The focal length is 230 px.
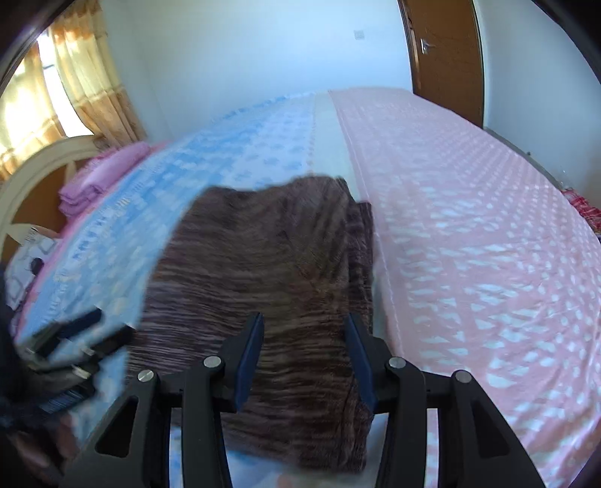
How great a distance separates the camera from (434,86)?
145.4 centimetres

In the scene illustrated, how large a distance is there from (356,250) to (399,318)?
0.062m

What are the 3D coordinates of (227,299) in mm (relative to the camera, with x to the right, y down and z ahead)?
(-56, 30, 162)

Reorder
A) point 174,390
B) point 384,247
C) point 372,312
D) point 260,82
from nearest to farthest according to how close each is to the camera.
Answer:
point 174,390
point 372,312
point 384,247
point 260,82

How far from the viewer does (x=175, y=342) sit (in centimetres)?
14.0

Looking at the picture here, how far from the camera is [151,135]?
1611 mm

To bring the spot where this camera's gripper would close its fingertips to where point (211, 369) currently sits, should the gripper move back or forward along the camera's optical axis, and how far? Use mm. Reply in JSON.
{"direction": "back", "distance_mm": 60}

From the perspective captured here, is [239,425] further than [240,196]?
No

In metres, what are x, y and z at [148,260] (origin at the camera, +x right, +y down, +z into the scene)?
(-0.225, 0.003, 0.281)

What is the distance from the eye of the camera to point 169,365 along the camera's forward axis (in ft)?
0.441

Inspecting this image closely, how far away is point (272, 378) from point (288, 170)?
0.308 meters

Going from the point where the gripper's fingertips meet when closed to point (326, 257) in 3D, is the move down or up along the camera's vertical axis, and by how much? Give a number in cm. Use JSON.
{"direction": "up", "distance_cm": 3.7}

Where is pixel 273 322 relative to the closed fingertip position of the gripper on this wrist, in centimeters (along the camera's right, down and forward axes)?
(-2.0, 0.5, 1.5)

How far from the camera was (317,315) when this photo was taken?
0.136m

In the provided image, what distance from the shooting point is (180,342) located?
14.0cm

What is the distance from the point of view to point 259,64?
1.504m

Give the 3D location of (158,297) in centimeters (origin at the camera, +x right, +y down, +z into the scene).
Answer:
(-11.6, 3.1, 15.7)

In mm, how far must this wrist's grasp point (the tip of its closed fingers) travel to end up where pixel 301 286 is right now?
32

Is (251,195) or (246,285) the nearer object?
(246,285)

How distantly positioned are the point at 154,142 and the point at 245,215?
7.337ft

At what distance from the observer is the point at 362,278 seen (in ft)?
0.538

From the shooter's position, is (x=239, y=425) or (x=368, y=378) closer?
(x=368, y=378)

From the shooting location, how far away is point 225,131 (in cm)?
72.7

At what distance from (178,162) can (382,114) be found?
2.034 feet

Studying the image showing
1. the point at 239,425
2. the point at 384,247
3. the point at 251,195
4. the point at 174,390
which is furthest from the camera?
the point at 251,195

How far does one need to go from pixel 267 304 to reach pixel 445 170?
29.5cm

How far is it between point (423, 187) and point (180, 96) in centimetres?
251.6
